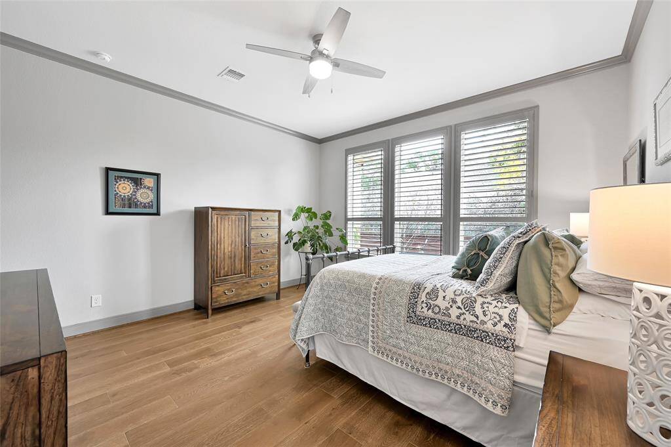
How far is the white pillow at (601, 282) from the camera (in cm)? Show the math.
Opposite edges: (575, 267), (630, 301)
Actual span ~ 28.9 cm
Span in the image = sqrt((630 - 575)**2 + (301 - 267)**2) = 65 px
Focal length ~ 270 px
Depth = focal length * actual span / span in the image = 270 * 28.9 / 65 = 120.0 cm
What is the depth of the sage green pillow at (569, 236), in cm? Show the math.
Opposite edges: (553, 230), (580, 246)
Actual span ~ 22.6 cm
Span in the image = sqrt((580 - 553)**2 + (246 - 230)**2) = 31 px
Depth = focal length * actual span / span in the image = 270 * 22.6 / 31 = 196.8 cm
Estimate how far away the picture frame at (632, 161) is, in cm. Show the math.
Opposite edges: (638, 139), (637, 184)
Actual span ~ 36.0 cm
Span in the image = sqrt((638 - 637)**2 + (184 - 139)**2) = 45 px
Depth = focal length * actual span / span in the image = 270 * 36.0 / 45 = 216.0 cm
